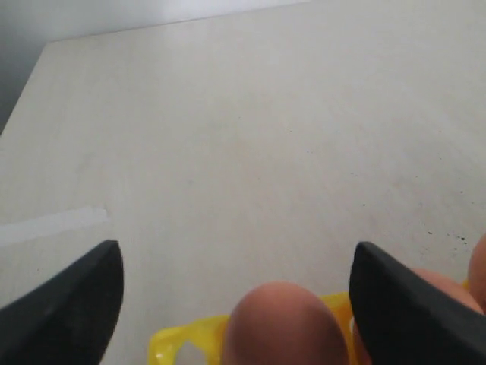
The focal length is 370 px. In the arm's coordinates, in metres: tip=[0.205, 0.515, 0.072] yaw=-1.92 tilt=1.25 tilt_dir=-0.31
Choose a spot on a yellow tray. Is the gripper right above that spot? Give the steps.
Yellow tray: pixel (171, 346)
Where the gripper would land: (242, 287)
Error right in the image ≈ -0.031 m
Error up in the image ≈ -0.001 m
Image right, in the arm's axes = (cos(yaw), sin(yaw)) = (cos(-1.92), sin(-1.92)) = (-0.342, -0.940)
Image up, in the arm's axes = (-sin(yaw), cos(yaw)) = (0.940, -0.342)
Move = error right × image right + error up × image up = -0.031 × (-0.342, -0.940) + (-0.001) × (0.940, -0.342) = (0.010, 0.029) m
Goal = tip + move = (0.205, 0.515) + (0.010, 0.029) = (0.215, 0.544) m
Distance to move = √(0.010² + 0.029²) = 0.031 m
Lined up (within 0.02 m)? 0.031 ≥ 0.02, so no
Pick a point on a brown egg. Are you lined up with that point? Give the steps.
Brown egg: pixel (277, 323)
Where the gripper would land: (242, 287)
Error right in the image ≈ 0.012 m
Error up in the image ≈ -0.017 m
Image right, in the arm's axes = (cos(yaw), sin(yaw)) = (cos(-1.92), sin(-1.92)) = (-0.342, -0.940)
Image up, in the arm's axes = (-sin(yaw), cos(yaw)) = (0.940, -0.342)
Move = error right × image right + error up × image up = 0.012 × (-0.342, -0.940) + (-0.017) × (0.940, -0.342) = (-0.020, -0.005) m
Goal = tip + move = (0.205, 0.515) + (-0.020, -0.005) = (0.185, 0.510) m
Distance to move = √((-0.020)² + (-0.005)²) = 0.021 m
Lined up (within 0.02 m)? 0.021 ≥ 0.02, so no
